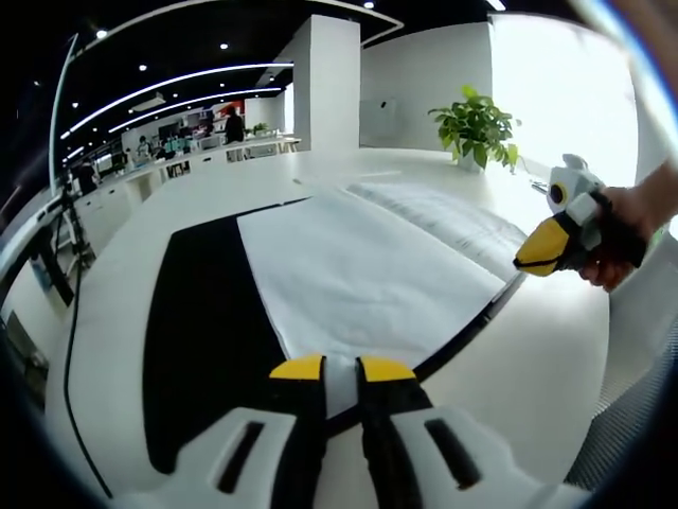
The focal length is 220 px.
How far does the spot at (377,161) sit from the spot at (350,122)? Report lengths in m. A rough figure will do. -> 2.44
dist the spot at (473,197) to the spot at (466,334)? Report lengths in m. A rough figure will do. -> 0.38
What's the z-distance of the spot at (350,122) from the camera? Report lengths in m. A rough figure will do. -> 2.66
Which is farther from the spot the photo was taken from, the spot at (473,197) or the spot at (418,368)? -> spot at (473,197)
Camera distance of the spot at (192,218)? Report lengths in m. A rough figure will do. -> 0.31
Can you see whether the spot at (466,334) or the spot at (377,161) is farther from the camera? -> spot at (377,161)
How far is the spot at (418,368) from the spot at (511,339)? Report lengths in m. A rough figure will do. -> 0.08
